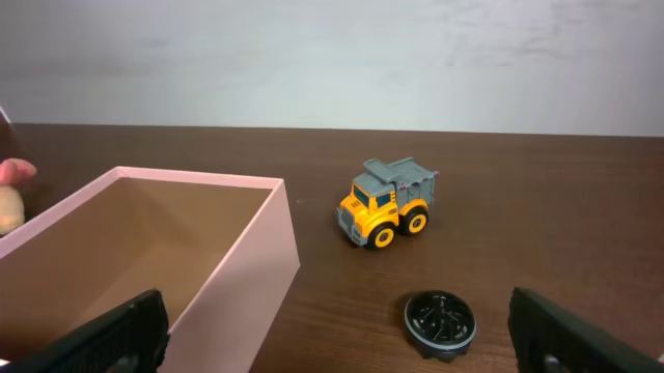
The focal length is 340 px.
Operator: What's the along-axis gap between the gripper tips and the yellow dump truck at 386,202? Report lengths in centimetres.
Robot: 23.0 centimeters.
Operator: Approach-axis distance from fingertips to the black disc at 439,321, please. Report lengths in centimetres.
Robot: 11.5 centimeters.
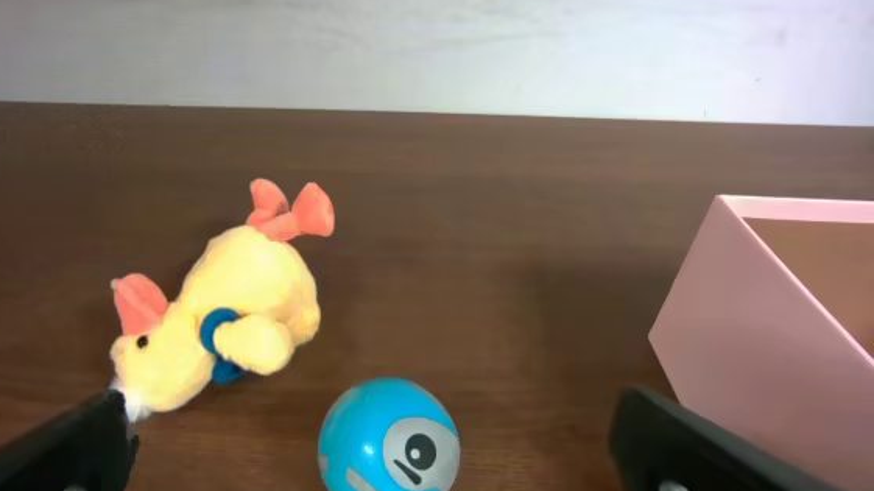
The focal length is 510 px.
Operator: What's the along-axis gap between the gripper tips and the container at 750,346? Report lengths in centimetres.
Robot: 11.2 centimeters.
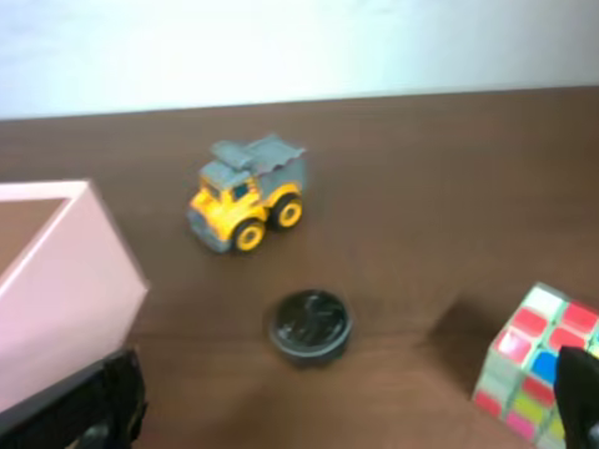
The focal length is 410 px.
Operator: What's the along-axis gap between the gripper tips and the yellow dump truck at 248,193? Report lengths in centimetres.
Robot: 23.6 centimeters.
